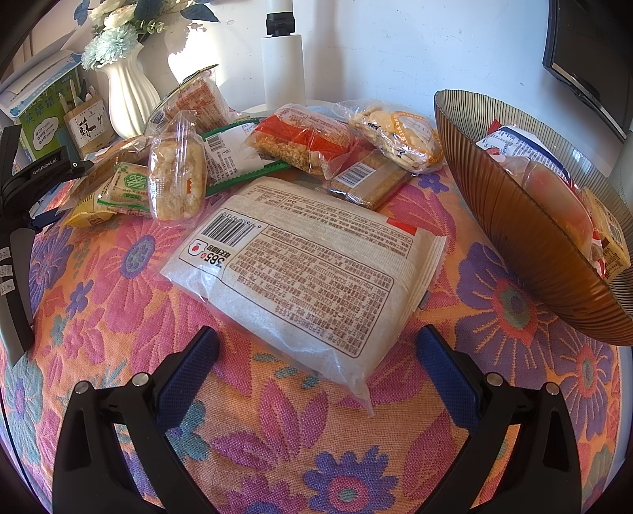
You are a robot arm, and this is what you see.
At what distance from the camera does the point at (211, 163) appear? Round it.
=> That's 16 centimetres.
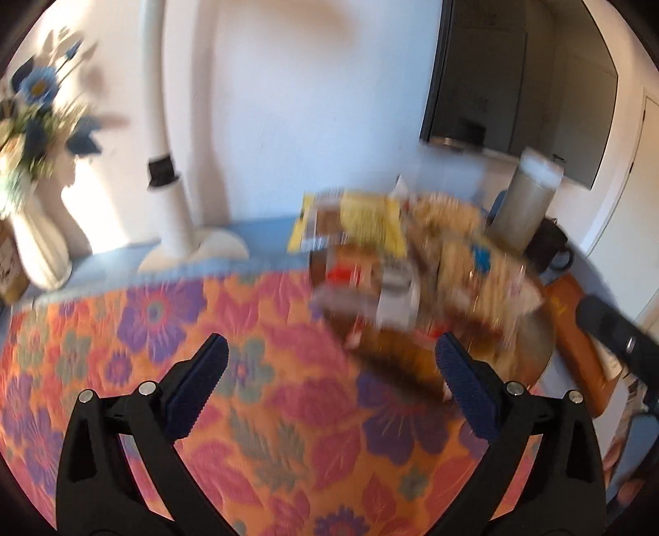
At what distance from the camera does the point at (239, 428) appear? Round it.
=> That's 16 centimetres.
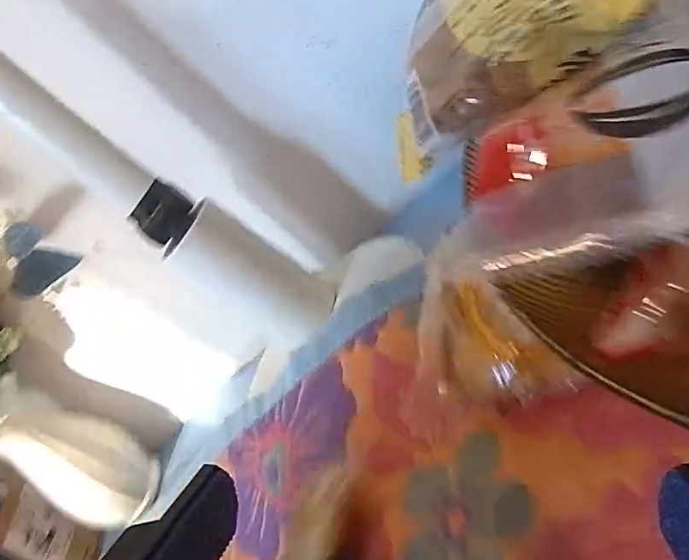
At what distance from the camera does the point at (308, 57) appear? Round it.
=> That's 31 centimetres.
